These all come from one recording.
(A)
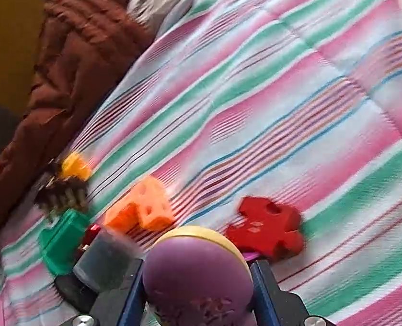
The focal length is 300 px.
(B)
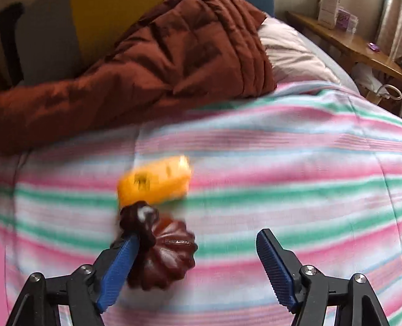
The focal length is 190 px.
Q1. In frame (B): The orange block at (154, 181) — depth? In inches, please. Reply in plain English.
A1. Around 6 inches.

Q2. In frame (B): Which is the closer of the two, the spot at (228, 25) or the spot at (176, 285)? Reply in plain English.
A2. I'd say the spot at (176, 285).

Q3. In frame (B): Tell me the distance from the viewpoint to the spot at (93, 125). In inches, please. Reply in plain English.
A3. Looks like 8 inches.

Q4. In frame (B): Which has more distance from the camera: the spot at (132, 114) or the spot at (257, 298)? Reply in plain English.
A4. The spot at (132, 114) is deeper.

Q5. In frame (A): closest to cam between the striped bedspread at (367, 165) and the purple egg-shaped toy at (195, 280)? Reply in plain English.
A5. I'd say the purple egg-shaped toy.

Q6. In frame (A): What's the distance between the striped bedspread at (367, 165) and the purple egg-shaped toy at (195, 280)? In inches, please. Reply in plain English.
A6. Estimated: 5 inches.

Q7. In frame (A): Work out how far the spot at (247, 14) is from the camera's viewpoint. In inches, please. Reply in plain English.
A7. Depth: 12 inches.

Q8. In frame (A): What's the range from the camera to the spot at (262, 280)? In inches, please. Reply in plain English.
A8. About 4 inches.

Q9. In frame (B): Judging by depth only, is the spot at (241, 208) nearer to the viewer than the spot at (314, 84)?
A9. yes

